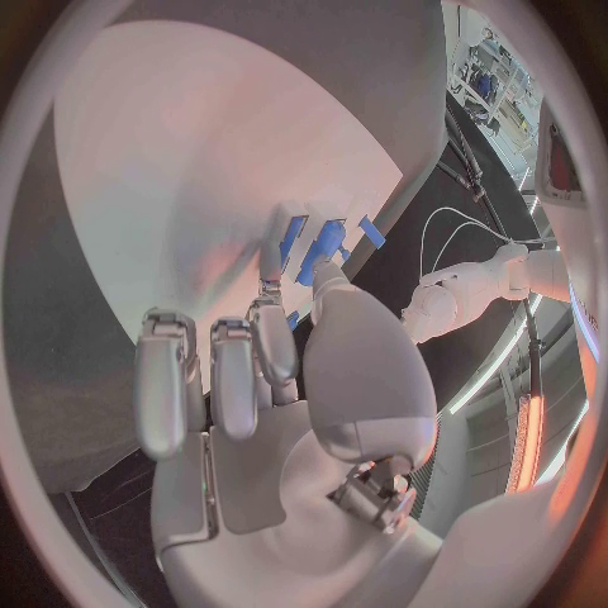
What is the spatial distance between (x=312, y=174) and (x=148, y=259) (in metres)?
0.108

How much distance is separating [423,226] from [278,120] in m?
0.726

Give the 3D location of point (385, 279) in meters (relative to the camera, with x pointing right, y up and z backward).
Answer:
(0.408, 0.088, -0.730)

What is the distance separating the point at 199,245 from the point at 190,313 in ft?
0.168

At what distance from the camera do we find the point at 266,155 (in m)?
0.074

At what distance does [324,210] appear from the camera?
0.132 m

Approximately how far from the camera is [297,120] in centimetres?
7.0

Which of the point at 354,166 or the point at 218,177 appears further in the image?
the point at 354,166

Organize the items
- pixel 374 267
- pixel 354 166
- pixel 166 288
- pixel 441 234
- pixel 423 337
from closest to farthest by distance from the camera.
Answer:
pixel 166 288
pixel 354 166
pixel 423 337
pixel 441 234
pixel 374 267

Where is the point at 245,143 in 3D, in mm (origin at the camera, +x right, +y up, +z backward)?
(-24, 57, -62)

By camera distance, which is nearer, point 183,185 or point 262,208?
point 183,185

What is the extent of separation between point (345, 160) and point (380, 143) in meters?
0.060

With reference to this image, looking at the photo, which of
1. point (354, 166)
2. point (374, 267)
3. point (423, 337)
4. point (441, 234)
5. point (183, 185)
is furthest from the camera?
point (374, 267)

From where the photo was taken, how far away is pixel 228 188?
7.3 centimetres

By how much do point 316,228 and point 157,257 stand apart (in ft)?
0.359

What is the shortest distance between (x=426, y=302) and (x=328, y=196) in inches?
11.35

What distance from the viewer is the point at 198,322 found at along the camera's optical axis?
0.128 meters

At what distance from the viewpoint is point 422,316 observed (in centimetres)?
29.3

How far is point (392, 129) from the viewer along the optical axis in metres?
0.127

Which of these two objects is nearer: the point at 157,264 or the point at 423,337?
the point at 157,264

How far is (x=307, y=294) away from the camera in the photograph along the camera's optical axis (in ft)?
1.036

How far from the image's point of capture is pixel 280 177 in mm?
91

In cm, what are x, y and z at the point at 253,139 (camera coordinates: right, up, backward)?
(-2.0, 6.0, -6.4)
